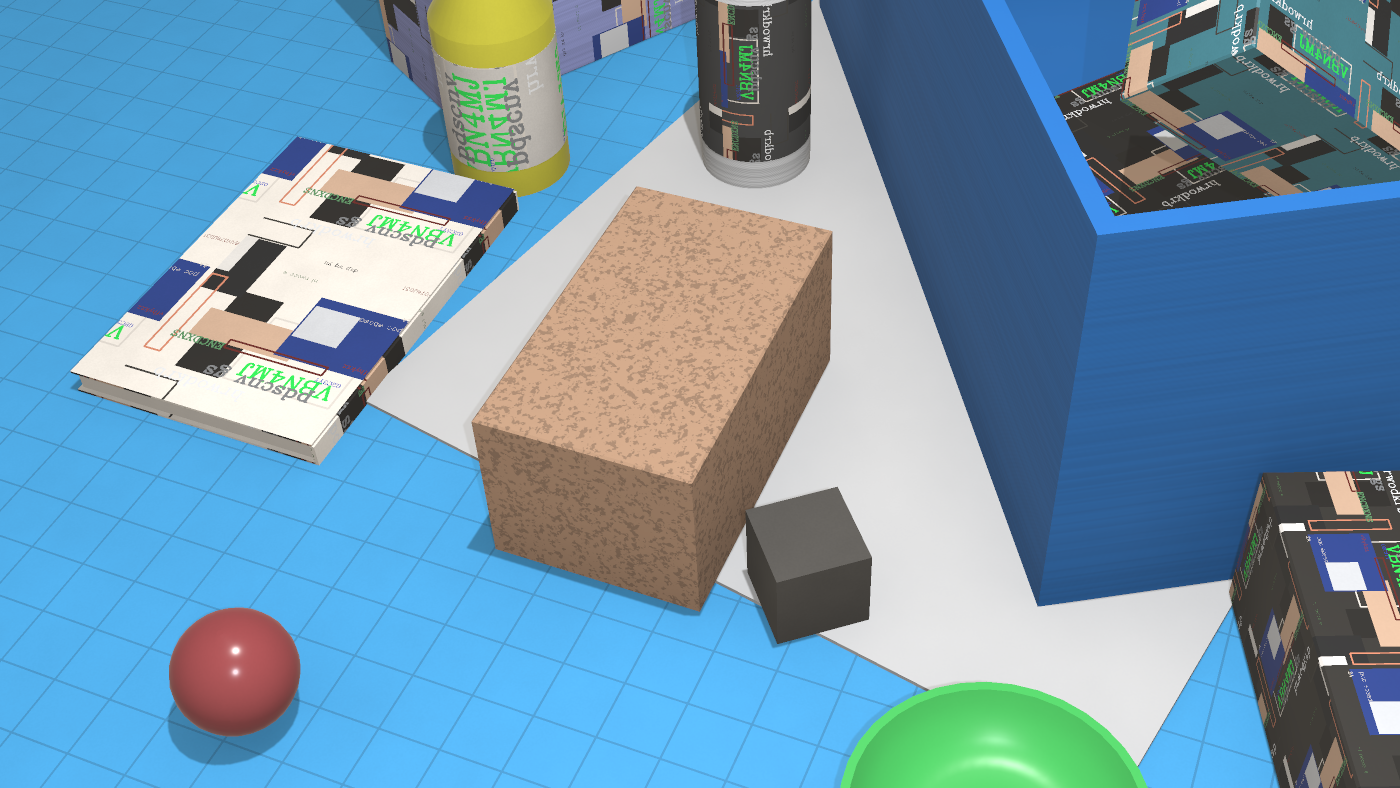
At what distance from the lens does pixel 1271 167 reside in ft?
2.08

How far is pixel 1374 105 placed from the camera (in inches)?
23.71

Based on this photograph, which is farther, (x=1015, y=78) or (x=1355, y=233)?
(x=1015, y=78)

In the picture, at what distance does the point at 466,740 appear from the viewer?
57.5 cm

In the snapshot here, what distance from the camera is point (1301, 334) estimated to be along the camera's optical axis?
52.5 centimetres

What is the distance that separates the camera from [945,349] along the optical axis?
2.285 ft

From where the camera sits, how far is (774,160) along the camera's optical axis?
2.524ft

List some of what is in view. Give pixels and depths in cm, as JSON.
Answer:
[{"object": "block", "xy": [808, 564], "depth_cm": 57.7}, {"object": "box", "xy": [658, 395], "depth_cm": 58.8}]

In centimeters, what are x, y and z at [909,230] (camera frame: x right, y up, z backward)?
(9.1, 7.1, -73.6)

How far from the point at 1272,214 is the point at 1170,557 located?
0.15 meters

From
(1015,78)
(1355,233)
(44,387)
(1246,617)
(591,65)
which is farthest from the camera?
(591,65)

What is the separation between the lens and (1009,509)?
62.6cm

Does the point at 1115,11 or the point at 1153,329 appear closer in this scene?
the point at 1153,329

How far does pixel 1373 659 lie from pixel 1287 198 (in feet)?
0.46

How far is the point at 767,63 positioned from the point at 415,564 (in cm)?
26.5

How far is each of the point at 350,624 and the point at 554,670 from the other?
78 millimetres

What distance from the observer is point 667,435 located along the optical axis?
574 mm

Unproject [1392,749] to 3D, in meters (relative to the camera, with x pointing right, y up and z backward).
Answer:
(0.196, -0.101, -0.483)
